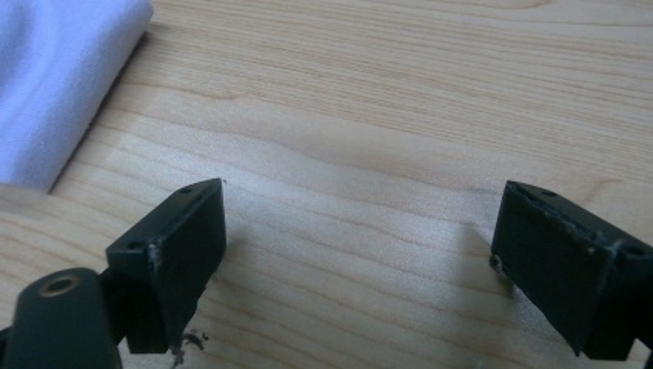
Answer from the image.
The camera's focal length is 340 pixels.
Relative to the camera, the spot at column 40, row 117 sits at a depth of ten centimetres.
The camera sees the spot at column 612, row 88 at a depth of thirteen centimetres.
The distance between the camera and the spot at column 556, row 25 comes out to fifteen centimetres.
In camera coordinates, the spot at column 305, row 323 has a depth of nine centimetres.
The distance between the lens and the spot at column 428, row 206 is eleven centimetres.
